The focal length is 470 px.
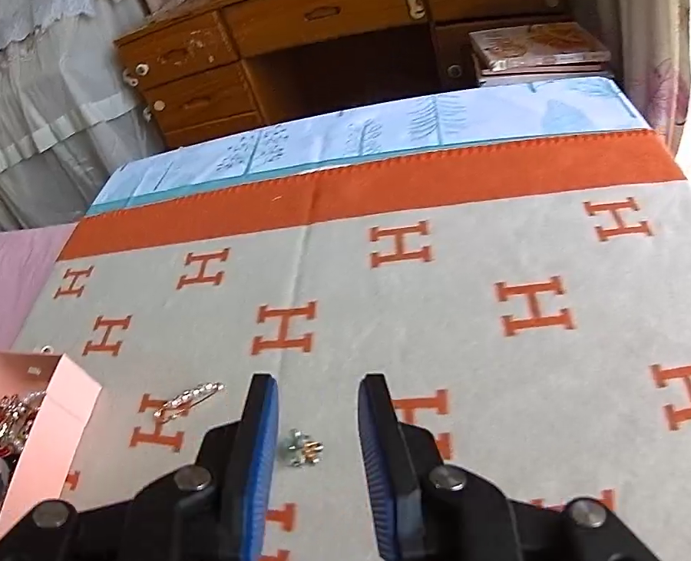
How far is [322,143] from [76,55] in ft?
3.55

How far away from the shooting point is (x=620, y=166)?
0.35m

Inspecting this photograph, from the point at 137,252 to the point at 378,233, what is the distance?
25.3cm

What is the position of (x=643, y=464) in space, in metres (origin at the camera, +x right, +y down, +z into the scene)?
(0.164, 0.101, 0.204)

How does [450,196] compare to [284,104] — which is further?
[284,104]

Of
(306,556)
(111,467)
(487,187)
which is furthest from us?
(487,187)

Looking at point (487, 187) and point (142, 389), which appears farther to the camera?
point (487, 187)

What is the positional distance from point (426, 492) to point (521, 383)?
20.6cm

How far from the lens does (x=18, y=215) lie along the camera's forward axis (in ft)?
4.70

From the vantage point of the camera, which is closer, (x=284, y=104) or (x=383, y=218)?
(x=383, y=218)

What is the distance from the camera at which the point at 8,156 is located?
4.164 feet

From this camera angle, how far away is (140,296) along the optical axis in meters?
0.40

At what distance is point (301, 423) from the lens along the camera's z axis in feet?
0.93

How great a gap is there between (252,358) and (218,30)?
102.9cm

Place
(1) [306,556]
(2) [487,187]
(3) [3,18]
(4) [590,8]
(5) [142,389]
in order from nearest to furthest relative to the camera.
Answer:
(1) [306,556]
(5) [142,389]
(2) [487,187]
(4) [590,8]
(3) [3,18]

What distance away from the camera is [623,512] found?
0.629 feet

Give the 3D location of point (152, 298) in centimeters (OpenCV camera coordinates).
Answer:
(-17.3, 1.7, 39.7)

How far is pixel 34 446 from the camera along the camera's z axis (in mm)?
265

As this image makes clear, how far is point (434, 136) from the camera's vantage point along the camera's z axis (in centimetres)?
45.1

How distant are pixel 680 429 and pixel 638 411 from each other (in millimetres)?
30

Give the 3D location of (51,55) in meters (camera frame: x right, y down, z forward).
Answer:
(-0.853, -0.657, 1.057)

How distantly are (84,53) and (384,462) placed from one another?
1.46m

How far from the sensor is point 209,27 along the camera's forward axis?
3.391ft
